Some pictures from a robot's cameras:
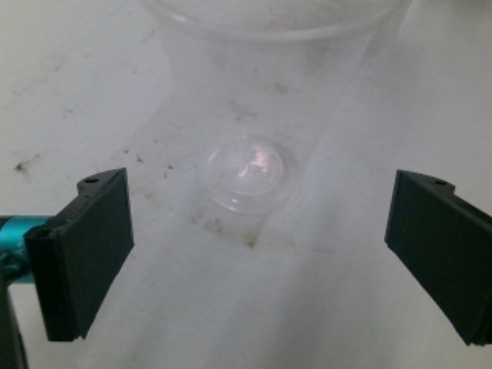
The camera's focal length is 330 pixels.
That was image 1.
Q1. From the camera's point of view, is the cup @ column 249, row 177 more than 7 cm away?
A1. yes

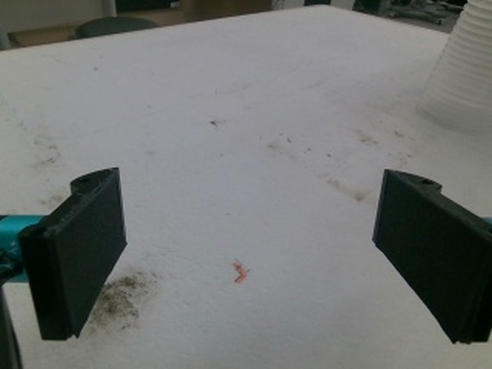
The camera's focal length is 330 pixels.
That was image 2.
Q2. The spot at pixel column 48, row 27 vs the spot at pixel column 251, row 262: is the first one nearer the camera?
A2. no

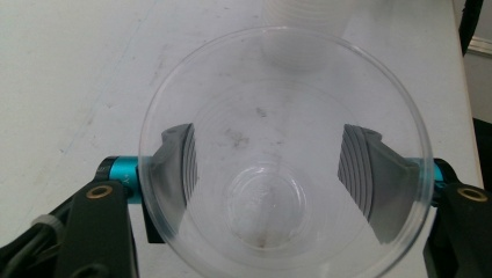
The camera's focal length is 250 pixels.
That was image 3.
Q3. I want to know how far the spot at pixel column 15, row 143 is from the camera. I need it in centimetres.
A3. about 19.2 cm

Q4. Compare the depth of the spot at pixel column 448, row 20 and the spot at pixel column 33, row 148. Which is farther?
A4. the spot at pixel column 448, row 20

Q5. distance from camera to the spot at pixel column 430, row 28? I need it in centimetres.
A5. about 24.7 cm

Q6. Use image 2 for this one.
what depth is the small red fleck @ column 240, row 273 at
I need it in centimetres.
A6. about 15.1 cm

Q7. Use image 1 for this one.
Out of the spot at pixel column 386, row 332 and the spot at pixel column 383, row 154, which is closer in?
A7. the spot at pixel column 386, row 332

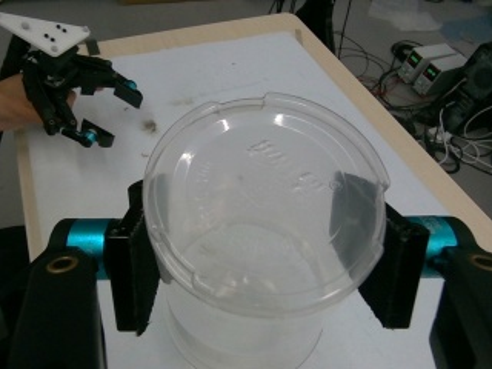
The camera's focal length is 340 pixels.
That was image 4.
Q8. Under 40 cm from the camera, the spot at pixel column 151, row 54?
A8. no

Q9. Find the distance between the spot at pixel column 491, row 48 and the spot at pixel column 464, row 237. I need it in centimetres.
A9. about 156.9 cm

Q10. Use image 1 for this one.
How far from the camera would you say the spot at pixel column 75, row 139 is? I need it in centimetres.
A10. about 17.0 cm

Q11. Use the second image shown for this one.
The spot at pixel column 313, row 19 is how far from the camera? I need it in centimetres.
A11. about 58.2 cm

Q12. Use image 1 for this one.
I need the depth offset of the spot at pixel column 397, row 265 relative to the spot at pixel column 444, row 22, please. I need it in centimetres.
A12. about -10.6 cm

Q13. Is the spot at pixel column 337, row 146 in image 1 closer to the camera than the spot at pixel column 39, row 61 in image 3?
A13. yes

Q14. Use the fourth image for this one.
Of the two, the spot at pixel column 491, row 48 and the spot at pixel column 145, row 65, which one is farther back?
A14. the spot at pixel column 491, row 48

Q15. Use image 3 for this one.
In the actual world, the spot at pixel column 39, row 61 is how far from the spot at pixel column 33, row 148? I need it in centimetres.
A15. about 9.1 cm

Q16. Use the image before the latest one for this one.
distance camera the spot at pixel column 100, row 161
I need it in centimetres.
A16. about 18.5 cm

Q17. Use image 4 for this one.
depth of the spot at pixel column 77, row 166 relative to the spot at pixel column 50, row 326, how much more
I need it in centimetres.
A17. about 37.2 cm

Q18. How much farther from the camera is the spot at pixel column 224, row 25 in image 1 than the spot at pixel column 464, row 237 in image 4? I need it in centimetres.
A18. 14.9 cm

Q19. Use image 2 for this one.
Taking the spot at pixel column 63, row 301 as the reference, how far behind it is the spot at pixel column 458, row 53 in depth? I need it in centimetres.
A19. about 20.2 cm

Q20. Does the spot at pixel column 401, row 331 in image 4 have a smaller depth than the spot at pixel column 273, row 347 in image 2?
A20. no

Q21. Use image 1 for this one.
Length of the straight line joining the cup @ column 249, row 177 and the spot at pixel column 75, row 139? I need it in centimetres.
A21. about 9.3 cm

